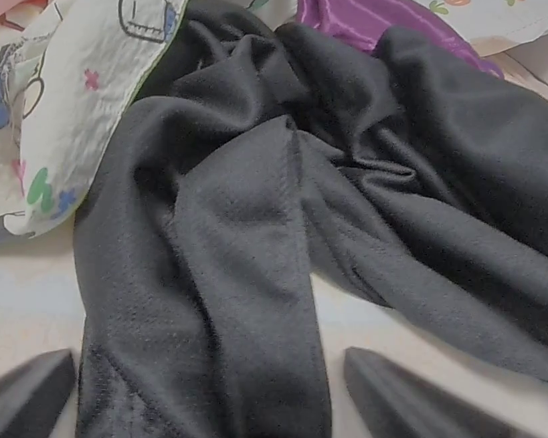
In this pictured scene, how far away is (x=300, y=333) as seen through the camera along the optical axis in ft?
0.315

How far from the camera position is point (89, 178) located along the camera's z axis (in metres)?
0.098

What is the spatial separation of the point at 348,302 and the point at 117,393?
0.091 meters

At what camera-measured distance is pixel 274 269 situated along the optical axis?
0.336ft

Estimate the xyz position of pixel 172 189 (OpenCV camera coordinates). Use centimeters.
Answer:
(-3.2, -0.9, 10.6)

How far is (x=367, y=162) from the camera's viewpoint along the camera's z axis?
16.5cm

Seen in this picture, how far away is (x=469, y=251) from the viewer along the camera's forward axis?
131mm

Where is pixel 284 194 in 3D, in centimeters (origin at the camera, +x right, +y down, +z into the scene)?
(0.3, -0.8, 10.9)

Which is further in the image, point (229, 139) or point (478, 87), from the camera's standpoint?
point (478, 87)

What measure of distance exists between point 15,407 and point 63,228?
0.071 meters

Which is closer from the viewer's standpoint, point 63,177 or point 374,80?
point 63,177

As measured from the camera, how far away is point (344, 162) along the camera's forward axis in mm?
169

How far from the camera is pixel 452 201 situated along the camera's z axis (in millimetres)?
157

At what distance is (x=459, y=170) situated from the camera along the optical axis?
145 mm

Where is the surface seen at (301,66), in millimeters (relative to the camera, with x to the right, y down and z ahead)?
(15, -75, 163)

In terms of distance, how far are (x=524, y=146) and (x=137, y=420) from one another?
165 millimetres

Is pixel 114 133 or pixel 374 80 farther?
pixel 374 80

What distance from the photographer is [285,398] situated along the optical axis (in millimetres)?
88

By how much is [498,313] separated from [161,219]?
0.433ft

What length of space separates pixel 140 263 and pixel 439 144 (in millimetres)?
132

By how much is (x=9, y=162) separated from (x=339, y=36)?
0.206 meters

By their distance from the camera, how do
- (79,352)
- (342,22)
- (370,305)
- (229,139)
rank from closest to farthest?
(79,352) < (229,139) < (370,305) < (342,22)

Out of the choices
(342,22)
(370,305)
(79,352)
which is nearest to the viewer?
(79,352)
